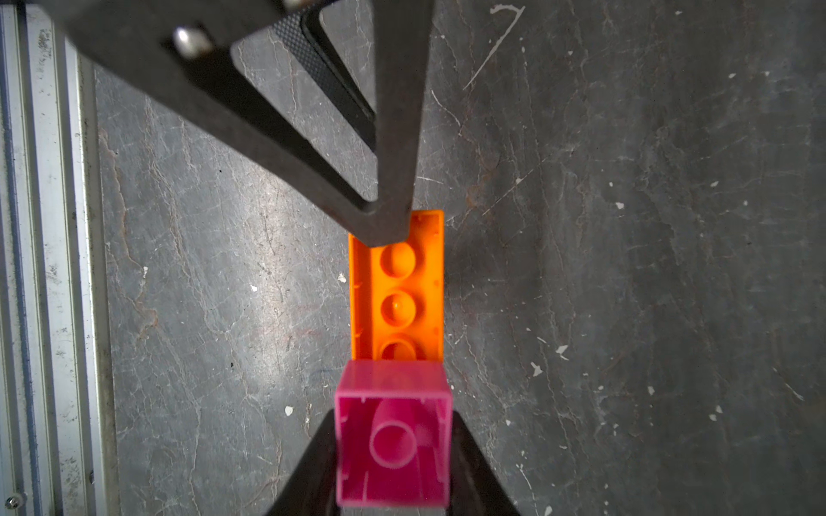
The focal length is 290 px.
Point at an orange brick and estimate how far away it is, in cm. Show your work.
Location: (402, 286)
Edges: (349, 285), (443, 285)
Size in the image = 443 - 349 = 94 px
Real size: about 3.2 cm
Depth = focal length * real size / size in the image = 290 * 3.2 / 94 = 9.9 cm
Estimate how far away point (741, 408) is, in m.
0.226
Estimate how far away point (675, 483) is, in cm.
23.3
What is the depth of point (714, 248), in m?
0.219
